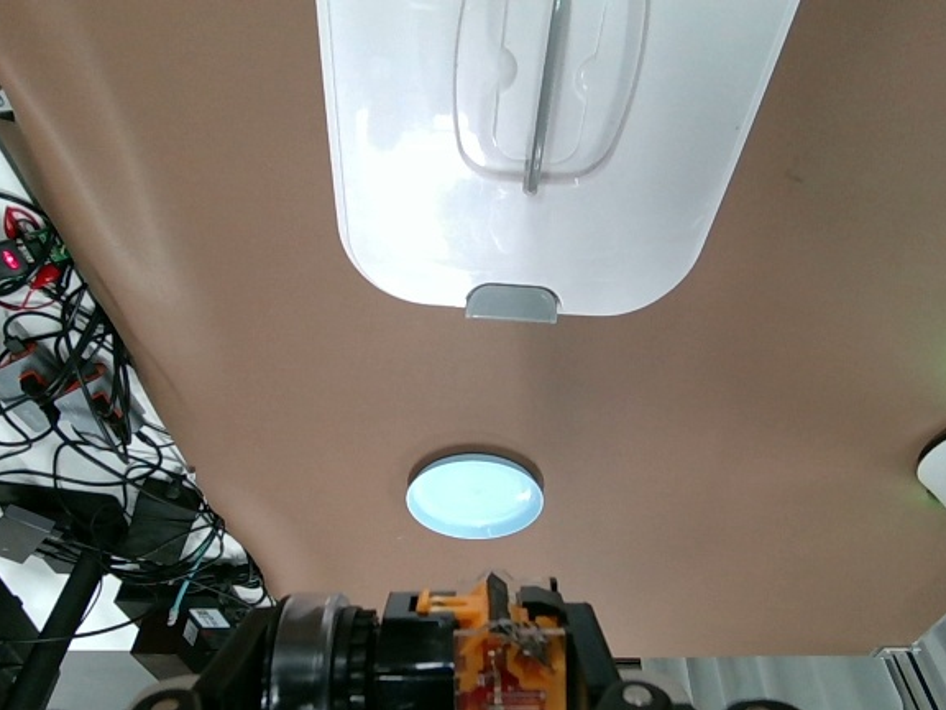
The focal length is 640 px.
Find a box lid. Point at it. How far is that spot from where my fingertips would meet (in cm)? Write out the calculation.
Where the fingertips would meet: pixel (420, 628), depth ≈ 16.4 cm
Box lid: pixel (426, 163), depth ≈ 37.6 cm
Forward = object depth - fingertip depth = 37.6 - 16.4 = 21.2 cm
Right of the fingertips ≈ -1.0 cm
Down from the fingertips ≈ -19.8 cm
Total distance = √(forward² + right² + down²) = √(21.2² + (-1.0)² + (-19.8)²) = 29.0 cm
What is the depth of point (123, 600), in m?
1.060
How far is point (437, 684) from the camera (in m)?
0.129
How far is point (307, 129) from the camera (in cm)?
51.3
